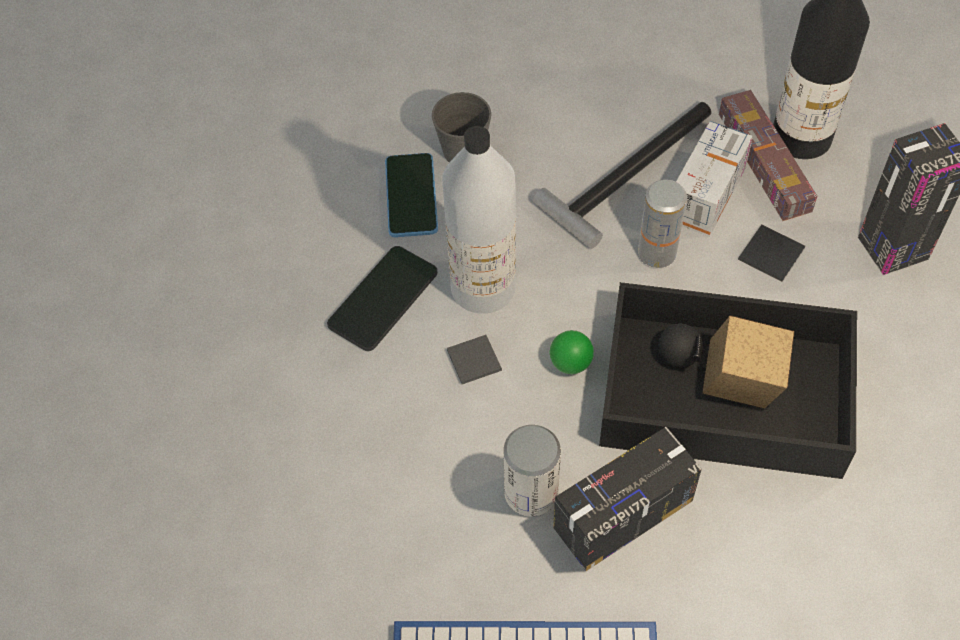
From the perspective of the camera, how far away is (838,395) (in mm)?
1619

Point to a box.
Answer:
[625, 498]

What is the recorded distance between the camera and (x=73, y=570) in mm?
1522

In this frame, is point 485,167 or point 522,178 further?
point 522,178

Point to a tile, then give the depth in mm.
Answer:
(771, 253), 1737 mm

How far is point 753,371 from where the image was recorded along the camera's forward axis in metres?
1.52

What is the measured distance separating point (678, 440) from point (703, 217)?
0.35 metres

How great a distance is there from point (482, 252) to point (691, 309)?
0.942ft

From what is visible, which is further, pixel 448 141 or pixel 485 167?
pixel 448 141

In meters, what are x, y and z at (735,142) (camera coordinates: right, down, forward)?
(0.353, -0.245, 1.753)

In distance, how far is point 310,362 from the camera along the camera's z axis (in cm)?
166.9

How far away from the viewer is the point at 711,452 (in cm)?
155.7

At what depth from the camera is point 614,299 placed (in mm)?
1710

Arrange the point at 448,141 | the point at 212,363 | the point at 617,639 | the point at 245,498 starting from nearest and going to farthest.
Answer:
the point at 617,639
the point at 245,498
the point at 212,363
the point at 448,141

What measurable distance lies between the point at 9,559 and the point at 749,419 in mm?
925

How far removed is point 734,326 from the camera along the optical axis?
1.54m

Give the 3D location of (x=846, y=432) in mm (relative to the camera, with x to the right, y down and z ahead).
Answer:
(442, 136, 1534)

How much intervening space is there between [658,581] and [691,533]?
74 mm

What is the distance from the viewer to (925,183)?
1.55 m
